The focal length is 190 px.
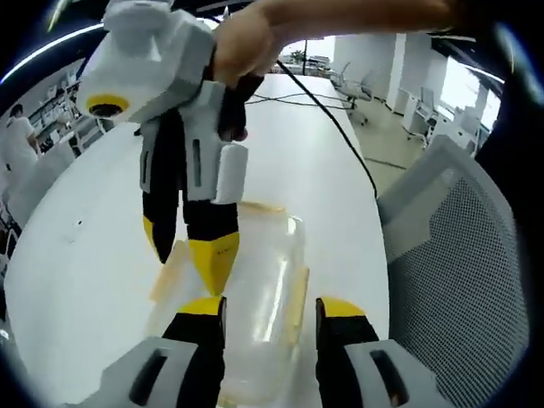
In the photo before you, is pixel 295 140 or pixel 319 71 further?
pixel 319 71

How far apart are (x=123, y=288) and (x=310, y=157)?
0.408 metres

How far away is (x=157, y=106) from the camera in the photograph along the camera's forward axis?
0.087m

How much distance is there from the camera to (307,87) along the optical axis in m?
0.961

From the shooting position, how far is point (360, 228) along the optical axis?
0.256 metres

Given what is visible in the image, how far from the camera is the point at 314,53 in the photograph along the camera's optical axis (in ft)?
9.849

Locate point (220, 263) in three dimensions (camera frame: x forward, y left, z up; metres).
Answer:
(0.106, 0.031, -0.036)

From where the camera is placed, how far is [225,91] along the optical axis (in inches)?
3.44

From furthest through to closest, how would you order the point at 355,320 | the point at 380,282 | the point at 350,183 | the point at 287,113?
the point at 287,113
the point at 350,183
the point at 380,282
the point at 355,320

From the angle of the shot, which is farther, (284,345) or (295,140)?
(295,140)

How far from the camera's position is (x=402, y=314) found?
197 millimetres

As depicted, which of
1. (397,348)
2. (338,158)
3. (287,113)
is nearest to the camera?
(397,348)

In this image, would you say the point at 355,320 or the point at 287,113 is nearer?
the point at 355,320

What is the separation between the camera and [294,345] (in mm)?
151

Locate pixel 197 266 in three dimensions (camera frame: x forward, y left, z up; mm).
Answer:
(104, 45, -38)

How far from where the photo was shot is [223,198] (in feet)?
0.306

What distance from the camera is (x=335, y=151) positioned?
16.10 inches

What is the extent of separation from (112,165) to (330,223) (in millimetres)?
597

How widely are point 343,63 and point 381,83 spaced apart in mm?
1366

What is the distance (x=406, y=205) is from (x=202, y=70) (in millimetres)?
317

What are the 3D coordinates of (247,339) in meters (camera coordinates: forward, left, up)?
(0.155, 0.025, -0.137)

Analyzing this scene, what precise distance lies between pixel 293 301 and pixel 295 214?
0.127 metres

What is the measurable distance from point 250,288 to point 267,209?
0.122 m
